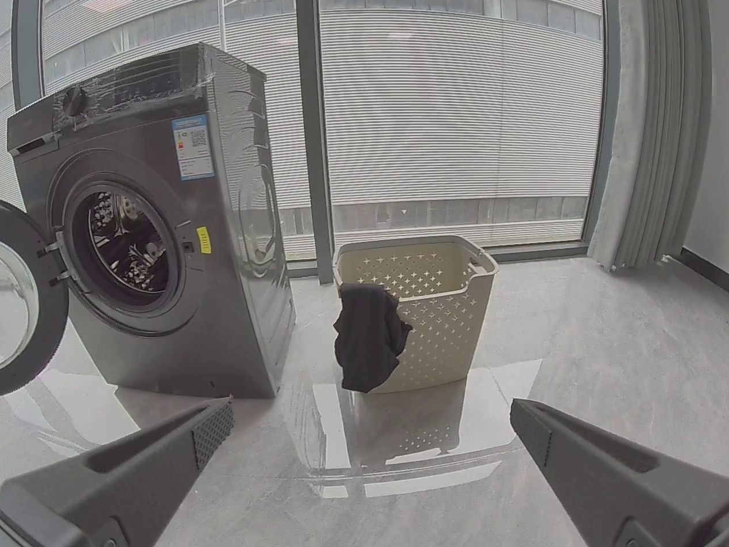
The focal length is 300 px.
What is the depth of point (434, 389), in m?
0.761
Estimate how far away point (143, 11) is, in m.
0.883
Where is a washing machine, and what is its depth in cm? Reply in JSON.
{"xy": [154, 312], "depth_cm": 60.7}
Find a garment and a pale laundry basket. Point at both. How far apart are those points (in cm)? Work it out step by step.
Garment: at (372, 336), depth ≈ 58.8 cm
Pale laundry basket: at (438, 278), depth ≈ 88.9 cm
Offset in the image plane ≈ 22.5 cm
Depth offset = 88.9 − 58.8 = 30.1 cm
Distance = √(offset in the image plane² + depth offset²) = √(22.5² + 30.1²) = 37.6 cm
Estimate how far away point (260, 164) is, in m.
0.729
